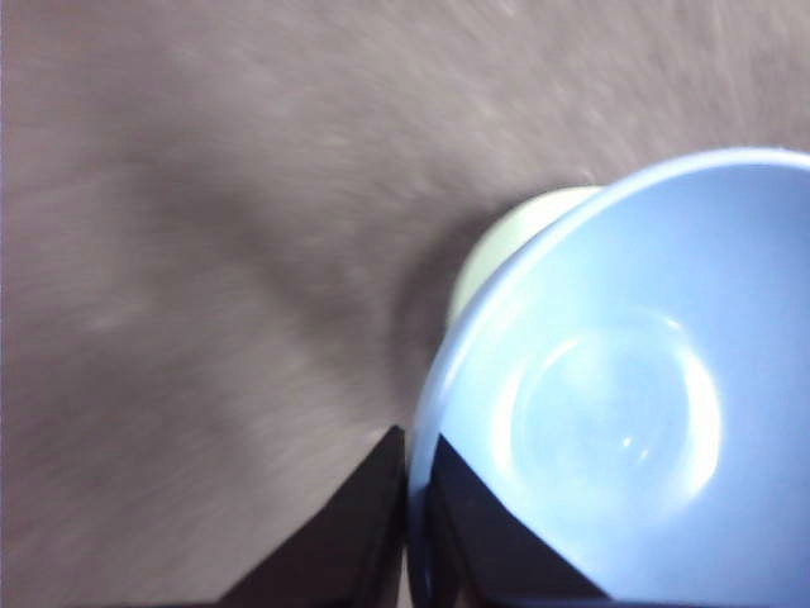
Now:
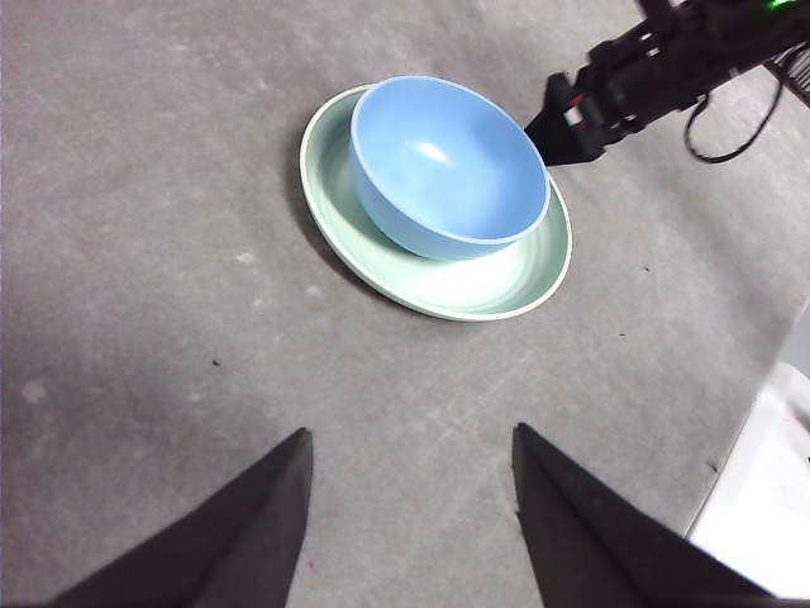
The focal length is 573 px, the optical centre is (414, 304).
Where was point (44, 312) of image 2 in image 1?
[168, 512]
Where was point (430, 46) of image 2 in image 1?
[637, 94]
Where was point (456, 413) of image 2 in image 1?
out of view
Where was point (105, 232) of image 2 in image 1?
[235, 405]
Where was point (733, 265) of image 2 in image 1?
out of view
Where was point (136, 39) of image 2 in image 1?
[284, 131]
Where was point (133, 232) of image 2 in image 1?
[263, 403]
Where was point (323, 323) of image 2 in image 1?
hidden
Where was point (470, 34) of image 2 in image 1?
[693, 69]
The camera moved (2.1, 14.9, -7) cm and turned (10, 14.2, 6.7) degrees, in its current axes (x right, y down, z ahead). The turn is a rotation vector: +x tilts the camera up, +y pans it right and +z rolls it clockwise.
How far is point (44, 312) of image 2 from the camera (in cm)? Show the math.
Same point in image 1: (168, 512)
Lens distortion: small
With the camera's turn undone = (168, 512) rotated by (-10, -14.2, -6.7) degrees = (-20, 726)
Parallax in y = 726 − 312 = 414 px
Pixels from centre = 726 − 304 = 422 px
Depth = (focal length × move down − pixels from centre × move ahead) ÷ parallax = (573 × 14.9 − 422 × (-7)) ÷ 414 = (8537.7 − (-2954)) ÷ 414 = 11491.7 ÷ 414 = 27.8 cm
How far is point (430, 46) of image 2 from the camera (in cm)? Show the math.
Same point in image 1: (637, 94)
Lens distortion: small
With the camera's turn undone = (637, 94) rotated by (-10, -14.2, -6.7) degrees = (461, 196)
Parallax in y = 196 − 46 = 150 px
Pixels from centre = 196 − 304 = -108 px
Depth = (focal length × move down − pixels from centre × move ahead) ÷ parallax = (573 × 14.9 − (-108) × (-7)) ÷ 150 = (8537.7 − 756) ÷ 150 = 7781.7 ÷ 150 = 51.9 cm
